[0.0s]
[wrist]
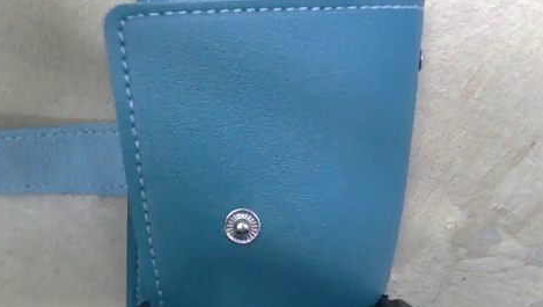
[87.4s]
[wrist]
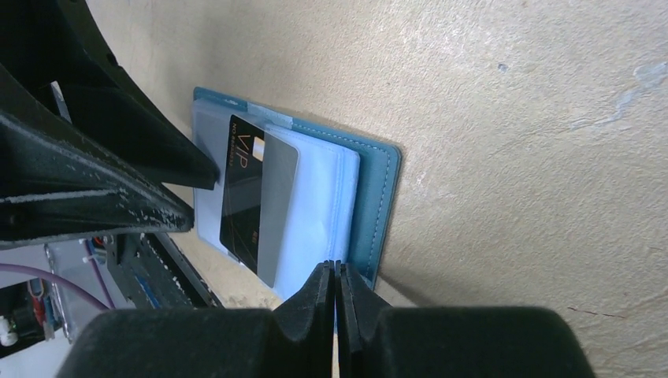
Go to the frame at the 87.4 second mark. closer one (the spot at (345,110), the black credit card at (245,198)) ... The spot at (345,110)
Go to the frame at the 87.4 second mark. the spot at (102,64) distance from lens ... 169 millimetres
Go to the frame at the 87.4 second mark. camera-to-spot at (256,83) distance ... 187 millimetres
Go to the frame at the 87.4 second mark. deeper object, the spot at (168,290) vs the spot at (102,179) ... The spot at (168,290)
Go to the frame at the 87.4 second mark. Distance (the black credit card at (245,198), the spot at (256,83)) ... 63 millimetres
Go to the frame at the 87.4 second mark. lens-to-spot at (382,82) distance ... 136 millimetres
